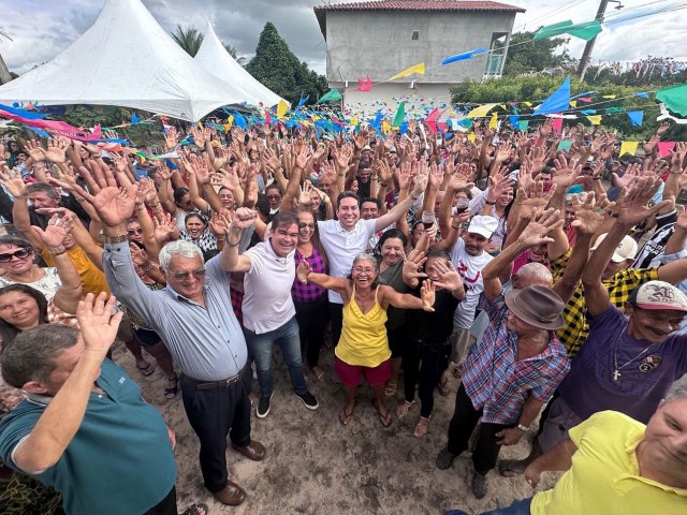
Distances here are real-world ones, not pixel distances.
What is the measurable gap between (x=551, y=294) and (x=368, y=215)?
2.31 m

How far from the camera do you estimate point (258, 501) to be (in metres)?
2.40

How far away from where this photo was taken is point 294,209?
11.1ft

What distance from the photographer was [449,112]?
2125cm

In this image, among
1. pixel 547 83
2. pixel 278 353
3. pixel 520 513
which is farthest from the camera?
pixel 547 83

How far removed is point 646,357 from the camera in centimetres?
178

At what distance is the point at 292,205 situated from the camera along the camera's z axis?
3.61 meters

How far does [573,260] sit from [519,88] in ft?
64.8

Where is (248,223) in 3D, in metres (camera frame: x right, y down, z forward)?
(-0.62, -0.22, 2.00)

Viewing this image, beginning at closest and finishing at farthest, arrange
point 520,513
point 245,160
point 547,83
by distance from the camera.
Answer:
point 520,513, point 245,160, point 547,83

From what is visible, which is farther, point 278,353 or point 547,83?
point 547,83

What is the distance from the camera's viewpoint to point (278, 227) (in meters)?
2.49

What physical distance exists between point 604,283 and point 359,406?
2430 millimetres

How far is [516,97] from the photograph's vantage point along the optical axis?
17.4 meters

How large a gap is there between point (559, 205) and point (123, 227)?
10.6 ft

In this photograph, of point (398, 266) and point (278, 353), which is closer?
point (398, 266)

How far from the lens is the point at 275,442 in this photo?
9.32ft

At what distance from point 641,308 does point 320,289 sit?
2.36 metres

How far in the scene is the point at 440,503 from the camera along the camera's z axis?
7.90 feet

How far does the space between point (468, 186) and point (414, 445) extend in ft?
8.62

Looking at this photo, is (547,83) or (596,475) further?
(547,83)

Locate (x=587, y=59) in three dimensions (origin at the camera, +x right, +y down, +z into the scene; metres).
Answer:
(10.27, -8.33, 12.91)

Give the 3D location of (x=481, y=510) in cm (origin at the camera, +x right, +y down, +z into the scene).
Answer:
(107, 196, 238)
